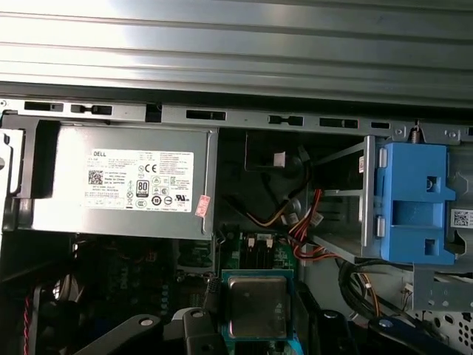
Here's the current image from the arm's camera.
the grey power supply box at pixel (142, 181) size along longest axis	11 cm
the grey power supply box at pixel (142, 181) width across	8 cm
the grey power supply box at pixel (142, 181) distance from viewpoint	21 cm
